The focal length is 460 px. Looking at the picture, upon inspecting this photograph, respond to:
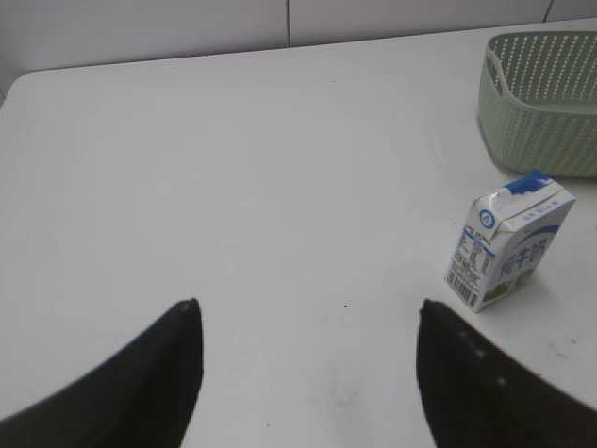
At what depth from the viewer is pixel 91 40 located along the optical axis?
639 millimetres

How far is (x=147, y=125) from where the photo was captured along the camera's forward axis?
56.8 centimetres

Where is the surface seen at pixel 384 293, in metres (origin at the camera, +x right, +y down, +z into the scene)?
(0.075, 0.061, 0.408)

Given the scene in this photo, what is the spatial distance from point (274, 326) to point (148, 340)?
299mm

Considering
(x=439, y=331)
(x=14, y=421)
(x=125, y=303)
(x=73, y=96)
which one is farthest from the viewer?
(x=73, y=96)

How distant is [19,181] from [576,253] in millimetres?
569

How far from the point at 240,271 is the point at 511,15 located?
60.1 centimetres

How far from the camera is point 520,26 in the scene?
724 millimetres

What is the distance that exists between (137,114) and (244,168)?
0.17m

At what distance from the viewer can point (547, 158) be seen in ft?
1.48

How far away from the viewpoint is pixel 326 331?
0.39m

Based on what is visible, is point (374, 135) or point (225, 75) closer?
point (374, 135)

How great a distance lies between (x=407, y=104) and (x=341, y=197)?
0.19 meters

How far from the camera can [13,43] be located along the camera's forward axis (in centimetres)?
62.5

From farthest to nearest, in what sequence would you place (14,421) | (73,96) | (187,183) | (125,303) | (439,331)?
(73,96) → (187,183) → (125,303) → (439,331) → (14,421)

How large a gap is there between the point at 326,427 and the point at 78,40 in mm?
593

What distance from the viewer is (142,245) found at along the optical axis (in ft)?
1.47

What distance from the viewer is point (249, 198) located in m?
0.49

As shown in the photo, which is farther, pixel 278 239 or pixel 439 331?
pixel 278 239

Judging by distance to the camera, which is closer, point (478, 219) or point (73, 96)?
point (478, 219)

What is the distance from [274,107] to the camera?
59.3 cm

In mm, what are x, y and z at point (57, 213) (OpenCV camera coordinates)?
(-245, -11, 475)

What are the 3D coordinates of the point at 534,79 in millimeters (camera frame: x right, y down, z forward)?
(282, -173, 552)
